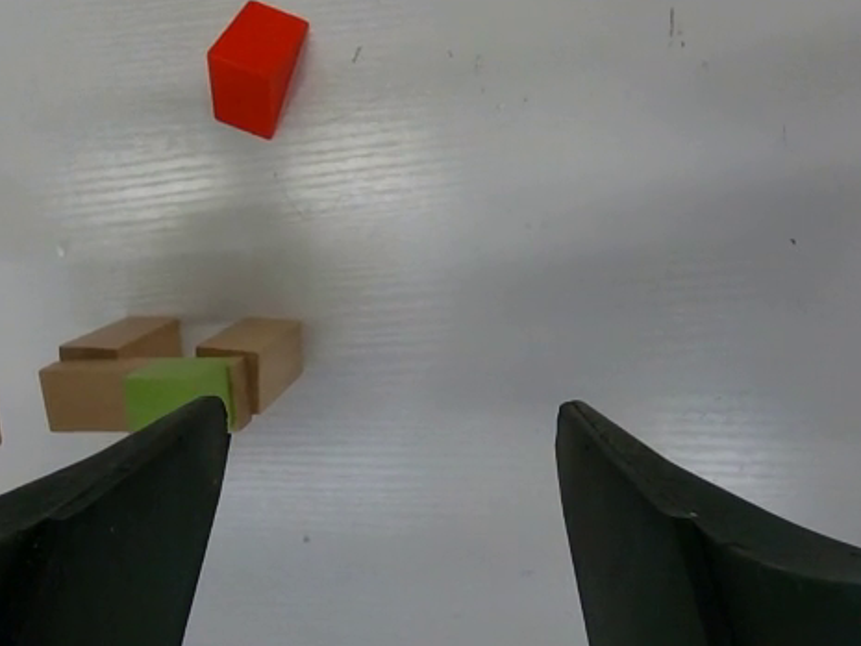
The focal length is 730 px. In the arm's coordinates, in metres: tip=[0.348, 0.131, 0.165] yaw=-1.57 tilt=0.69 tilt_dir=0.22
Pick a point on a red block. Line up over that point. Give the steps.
Red block: pixel (254, 58)
Where the gripper would land: (470, 296)
Offset right in the image ≈ -0.077 m
Offset up in the image ≈ 0.089 m
Image right, in the arm's axes = (cos(yaw), sin(yaw)) = (cos(-1.57), sin(-1.57)) = (0.001, -1.000)
Image up, in the arm's axes = (-sin(yaw), cos(yaw)) = (1.000, 0.001)
Move = offset right × image right + offset up × image up = -0.077 × (0.001, -1.000) + 0.089 × (1.000, 0.001) = (0.089, 0.077) m
Target = tip + move = (0.348, 0.131) + (0.089, 0.077) = (0.437, 0.208) m
Length of the move = √(0.089² + 0.077²) = 0.118 m
Lined up before the move (within 0.02 m)? 0.118 ≥ 0.02, so no
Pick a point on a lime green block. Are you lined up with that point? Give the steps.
Lime green block: pixel (163, 384)
Where the gripper would land: (470, 296)
Offset right in the image ≈ -0.085 m
Offset up in the image ≈ -0.016 m
Image right, in the arm's axes = (cos(yaw), sin(yaw)) = (cos(-1.57), sin(-1.57)) = (0.001, -1.000)
Image up, in the arm's axes = (-sin(yaw), cos(yaw)) = (1.000, 0.001)
Move = offset right × image right + offset up × image up = -0.085 × (0.001, -1.000) + (-0.016) × (1.000, 0.001) = (-0.016, 0.085) m
Target = tip + move = (0.348, 0.131) + (-0.016, 0.085) = (0.332, 0.216) m
Length of the move = √((-0.016)² + 0.085²) = 0.086 m
Lined up (within 0.02 m)? 0.086 ≥ 0.02, so no
